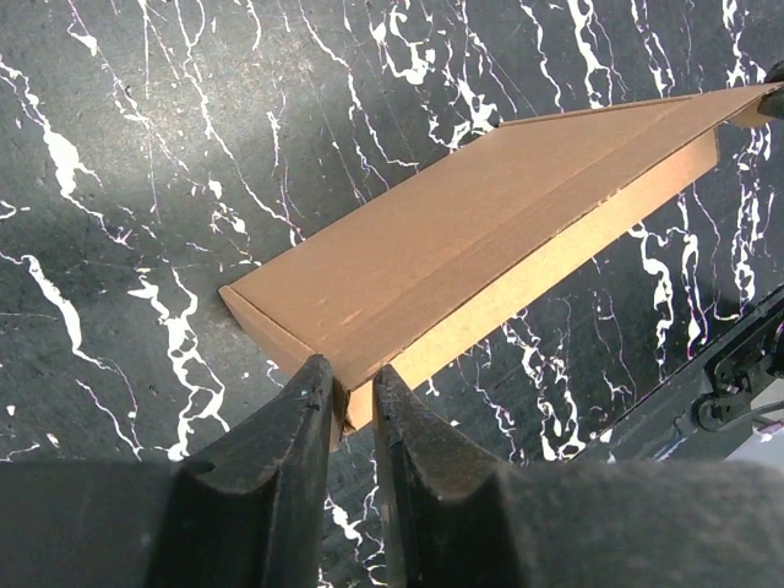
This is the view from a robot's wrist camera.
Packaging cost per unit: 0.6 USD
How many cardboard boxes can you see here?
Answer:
Just one.
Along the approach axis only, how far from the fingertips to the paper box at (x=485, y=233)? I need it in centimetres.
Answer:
6.7 centimetres
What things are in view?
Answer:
I can see a brown cardboard box, a dark gripper, a black surface with white veins, and some dark mechanical parts at the right.
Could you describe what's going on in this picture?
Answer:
A dark gripper is holding the edge of a brown cardboard box over a black surface with white marble-like veins. Another dark object touches the box's far corner at the upper right. Some dark mechanical parts and a cable are visible at the right edge.
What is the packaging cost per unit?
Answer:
The packaging cost is 0.6 USD per unit.
